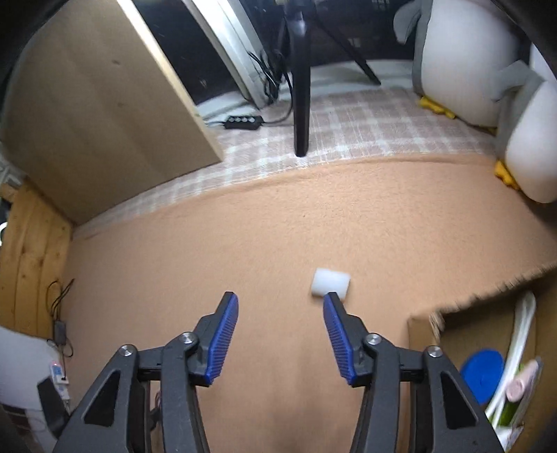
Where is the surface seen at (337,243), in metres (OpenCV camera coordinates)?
(0.051, 0.002, 0.186)

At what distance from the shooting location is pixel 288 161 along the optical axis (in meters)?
0.238

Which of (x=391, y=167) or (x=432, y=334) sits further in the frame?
(x=391, y=167)

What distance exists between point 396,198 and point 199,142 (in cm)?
24.4

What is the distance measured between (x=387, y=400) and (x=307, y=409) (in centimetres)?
13.9

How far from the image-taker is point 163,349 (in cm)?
6.7

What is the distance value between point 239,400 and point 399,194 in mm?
252

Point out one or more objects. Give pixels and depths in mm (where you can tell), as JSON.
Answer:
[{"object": "blanket", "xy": [243, 237], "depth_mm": 221}, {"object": "large penguin plush", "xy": [469, 69]}, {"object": "small white block", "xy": [330, 283], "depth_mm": 165}, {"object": "power strip", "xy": [243, 122], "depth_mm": 282}, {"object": "wooden board", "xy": [97, 104]}, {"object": "tripod leg", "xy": [300, 97], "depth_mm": 189}]

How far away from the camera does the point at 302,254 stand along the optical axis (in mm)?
193

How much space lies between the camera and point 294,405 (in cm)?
14.7

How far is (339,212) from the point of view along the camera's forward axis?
7.68 inches

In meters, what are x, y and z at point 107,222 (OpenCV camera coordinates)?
(-0.379, -0.041, 0.358)

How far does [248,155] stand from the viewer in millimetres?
265

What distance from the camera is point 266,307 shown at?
18.7 centimetres

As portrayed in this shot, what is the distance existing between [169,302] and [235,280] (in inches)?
3.81

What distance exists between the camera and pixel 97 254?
333 millimetres

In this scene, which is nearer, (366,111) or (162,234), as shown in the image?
(366,111)

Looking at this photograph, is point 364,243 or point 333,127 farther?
point 333,127
